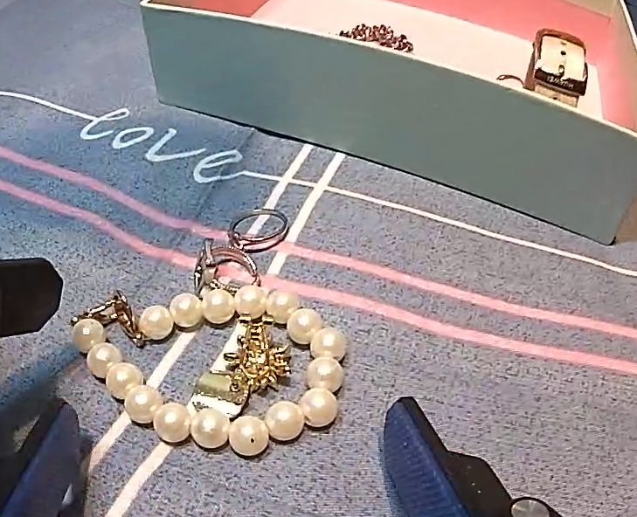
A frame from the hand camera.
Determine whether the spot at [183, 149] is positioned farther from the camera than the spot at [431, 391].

yes

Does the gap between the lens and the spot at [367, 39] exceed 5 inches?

yes

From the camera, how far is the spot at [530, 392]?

5.6 inches

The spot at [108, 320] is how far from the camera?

5.8 inches

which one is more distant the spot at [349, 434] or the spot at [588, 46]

the spot at [588, 46]

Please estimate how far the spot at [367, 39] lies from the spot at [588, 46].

5.2 inches

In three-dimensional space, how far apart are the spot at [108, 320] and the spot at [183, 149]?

3.2 inches

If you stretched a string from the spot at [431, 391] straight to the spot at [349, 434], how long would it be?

1.0 inches

